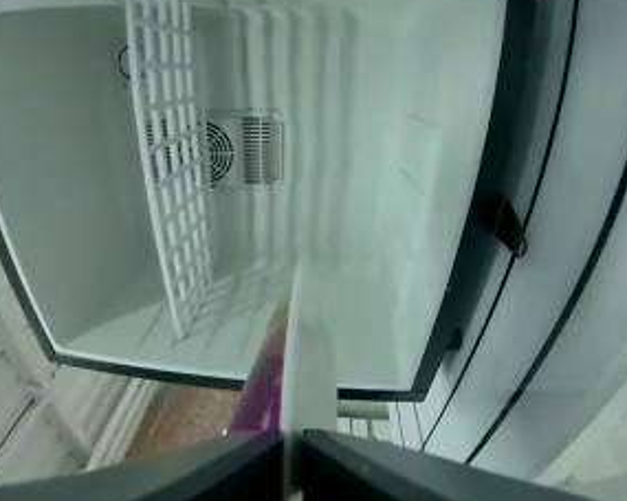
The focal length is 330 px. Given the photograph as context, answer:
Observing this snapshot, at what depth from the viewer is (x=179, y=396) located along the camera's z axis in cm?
323.7

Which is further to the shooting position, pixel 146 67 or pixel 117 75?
pixel 117 75

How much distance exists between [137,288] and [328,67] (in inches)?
15.34

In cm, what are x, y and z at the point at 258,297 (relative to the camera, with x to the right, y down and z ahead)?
(-7.5, 6.4, 44.2)

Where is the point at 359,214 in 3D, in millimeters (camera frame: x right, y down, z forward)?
(65, -51, 466)

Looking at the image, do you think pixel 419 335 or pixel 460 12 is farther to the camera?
pixel 419 335

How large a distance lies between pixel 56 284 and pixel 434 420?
0.486 m

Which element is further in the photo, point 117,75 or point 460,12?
point 117,75

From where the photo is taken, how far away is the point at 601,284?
15.7 centimetres

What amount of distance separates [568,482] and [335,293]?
457 millimetres

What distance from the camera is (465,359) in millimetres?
313

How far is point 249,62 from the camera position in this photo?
37.8cm

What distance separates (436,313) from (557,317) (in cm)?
10.4

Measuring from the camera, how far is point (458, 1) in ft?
0.678

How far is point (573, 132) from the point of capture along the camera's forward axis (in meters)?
0.181

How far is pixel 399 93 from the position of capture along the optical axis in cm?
38.1

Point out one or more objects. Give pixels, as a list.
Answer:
- plate (295, 381)

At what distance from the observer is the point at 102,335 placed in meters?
0.358
